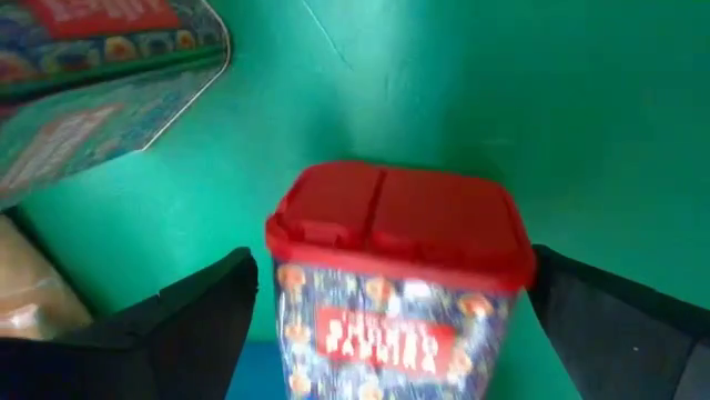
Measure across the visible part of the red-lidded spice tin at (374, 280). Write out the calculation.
Physical size ~ 5.9 cm
Edge pixels: (274, 280), (531, 280)
Apparent size = 531 - 274 = 257 px
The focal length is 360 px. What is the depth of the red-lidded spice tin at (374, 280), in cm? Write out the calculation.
Depth = focal length * physical size / apparent size = 360 * 5.9 / 257 = 8.3 cm
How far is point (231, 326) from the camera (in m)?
0.086
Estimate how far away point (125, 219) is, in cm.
13.5
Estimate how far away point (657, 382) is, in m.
0.064
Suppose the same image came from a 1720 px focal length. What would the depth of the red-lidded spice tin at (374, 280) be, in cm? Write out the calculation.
Depth = focal length * physical size / apparent size = 1720 * 5.9 / 257 = 39.5 cm
